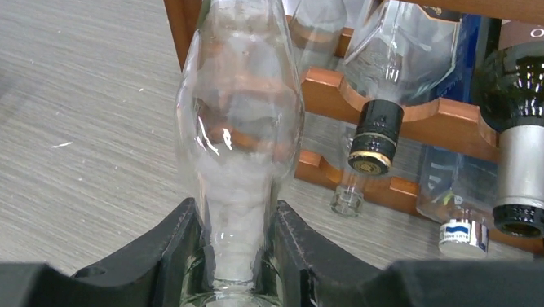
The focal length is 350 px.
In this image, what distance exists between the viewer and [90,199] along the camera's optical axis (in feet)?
1.224

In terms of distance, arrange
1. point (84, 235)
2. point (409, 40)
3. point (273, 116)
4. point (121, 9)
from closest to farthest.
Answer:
point (273, 116) < point (409, 40) < point (84, 235) < point (121, 9)

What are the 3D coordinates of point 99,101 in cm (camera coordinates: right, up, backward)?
(-23.0, 7.0, -45.3)

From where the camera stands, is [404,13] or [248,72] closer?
[248,72]

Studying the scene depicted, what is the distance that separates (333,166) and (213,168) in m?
0.261

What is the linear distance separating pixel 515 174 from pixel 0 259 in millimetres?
451

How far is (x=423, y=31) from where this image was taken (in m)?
0.260

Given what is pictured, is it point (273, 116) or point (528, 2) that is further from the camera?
point (528, 2)

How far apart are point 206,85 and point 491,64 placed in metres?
0.235

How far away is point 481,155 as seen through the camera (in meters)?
0.273

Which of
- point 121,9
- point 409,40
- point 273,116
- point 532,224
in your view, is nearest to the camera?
point 273,116

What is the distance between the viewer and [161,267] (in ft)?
0.256

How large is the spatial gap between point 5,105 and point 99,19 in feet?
0.664

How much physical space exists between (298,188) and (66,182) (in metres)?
0.265

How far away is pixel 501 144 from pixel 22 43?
0.625 metres

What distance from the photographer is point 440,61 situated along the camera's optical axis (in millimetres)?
262

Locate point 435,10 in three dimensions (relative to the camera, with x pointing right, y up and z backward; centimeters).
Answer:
(11.7, 10.3, -26.8)

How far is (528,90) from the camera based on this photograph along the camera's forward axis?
25.3cm

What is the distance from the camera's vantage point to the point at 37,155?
1.322 feet

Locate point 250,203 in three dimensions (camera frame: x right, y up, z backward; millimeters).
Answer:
(-8, -17, -123)

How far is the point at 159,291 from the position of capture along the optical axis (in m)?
0.075

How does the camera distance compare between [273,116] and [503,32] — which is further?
[503,32]

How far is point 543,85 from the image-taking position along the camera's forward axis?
25.0 cm
